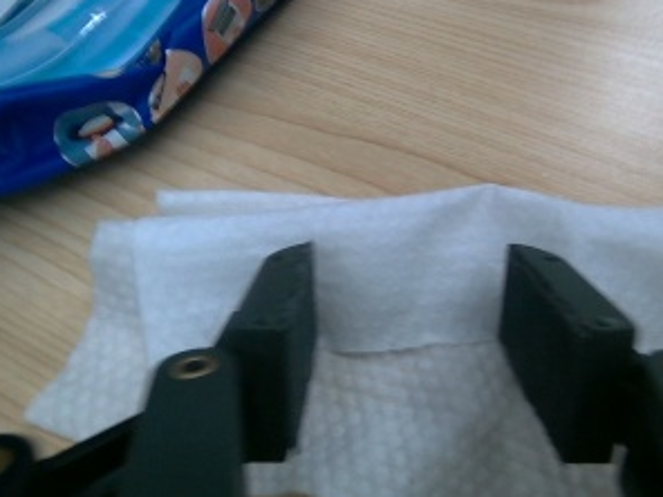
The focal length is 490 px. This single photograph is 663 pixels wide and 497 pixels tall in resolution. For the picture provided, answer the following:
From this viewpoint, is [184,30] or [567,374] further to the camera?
[184,30]

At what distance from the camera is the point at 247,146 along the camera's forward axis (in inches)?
5.59

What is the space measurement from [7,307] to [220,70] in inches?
3.57

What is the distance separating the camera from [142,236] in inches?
4.15

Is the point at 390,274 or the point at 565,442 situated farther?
the point at 390,274

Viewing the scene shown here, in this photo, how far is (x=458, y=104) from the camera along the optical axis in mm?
145

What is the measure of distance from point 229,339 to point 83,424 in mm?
44

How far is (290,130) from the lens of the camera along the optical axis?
14.4 cm

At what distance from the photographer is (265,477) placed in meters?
0.087

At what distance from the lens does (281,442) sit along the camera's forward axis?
0.071m

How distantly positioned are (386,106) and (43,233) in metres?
0.100

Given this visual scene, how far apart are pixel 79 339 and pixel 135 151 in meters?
0.058

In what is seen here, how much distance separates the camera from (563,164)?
0.131 metres

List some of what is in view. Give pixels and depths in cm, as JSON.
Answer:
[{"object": "white wipe", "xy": [614, 245], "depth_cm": 9.7}, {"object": "blue wet-wipe packet", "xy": [32, 97], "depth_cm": 11.5}]

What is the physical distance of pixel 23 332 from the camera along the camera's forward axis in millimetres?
118

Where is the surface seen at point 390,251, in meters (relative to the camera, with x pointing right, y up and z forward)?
(0.012, -0.001, 0.100)

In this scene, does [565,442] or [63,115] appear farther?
[63,115]

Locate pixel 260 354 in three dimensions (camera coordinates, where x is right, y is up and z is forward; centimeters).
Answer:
(-1.0, -1.5, 6.9)
